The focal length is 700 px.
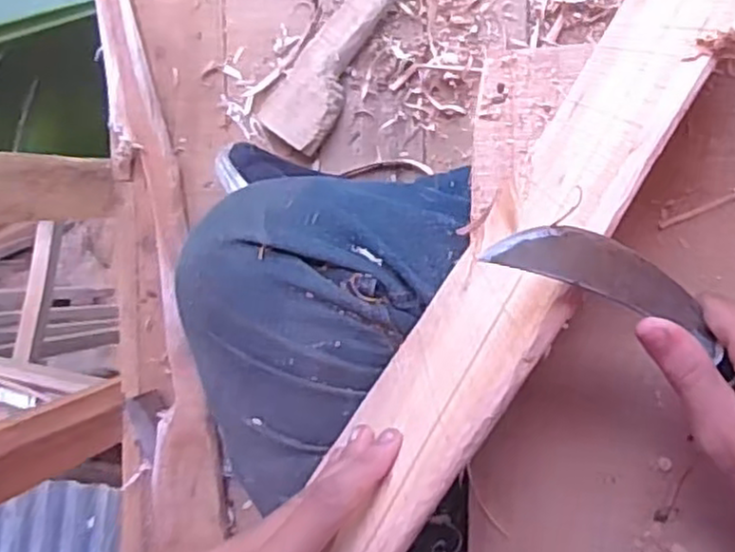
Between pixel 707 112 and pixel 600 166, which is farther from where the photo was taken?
pixel 707 112

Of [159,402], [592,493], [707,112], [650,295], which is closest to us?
[650,295]

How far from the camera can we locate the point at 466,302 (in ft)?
1.131

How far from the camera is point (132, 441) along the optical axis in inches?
27.33

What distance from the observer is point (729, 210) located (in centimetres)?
34.1

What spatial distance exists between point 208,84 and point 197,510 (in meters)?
0.369

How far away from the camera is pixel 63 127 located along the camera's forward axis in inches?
43.46

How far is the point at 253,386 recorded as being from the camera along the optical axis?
16.33 inches

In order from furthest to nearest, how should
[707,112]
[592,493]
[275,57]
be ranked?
[275,57]
[592,493]
[707,112]

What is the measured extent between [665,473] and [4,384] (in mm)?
1796

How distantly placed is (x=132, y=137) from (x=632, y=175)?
48.4cm

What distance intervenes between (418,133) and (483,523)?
32.0 centimetres

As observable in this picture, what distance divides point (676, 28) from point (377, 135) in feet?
1.127

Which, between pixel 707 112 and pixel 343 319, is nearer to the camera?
pixel 707 112

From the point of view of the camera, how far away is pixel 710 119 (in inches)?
13.42

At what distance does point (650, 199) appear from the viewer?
35.4 centimetres

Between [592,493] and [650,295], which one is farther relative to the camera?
[592,493]

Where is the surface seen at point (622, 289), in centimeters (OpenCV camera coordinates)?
(9.8, 0.5, 26.0)

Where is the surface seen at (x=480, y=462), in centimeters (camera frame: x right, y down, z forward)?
(6.4, 10.2, 39.6)

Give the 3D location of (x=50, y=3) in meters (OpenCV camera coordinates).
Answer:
(-0.461, -0.407, 1.099)

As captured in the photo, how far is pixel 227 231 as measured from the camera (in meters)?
0.401

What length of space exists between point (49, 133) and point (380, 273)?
2.824 feet

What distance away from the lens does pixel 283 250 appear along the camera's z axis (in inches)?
15.47
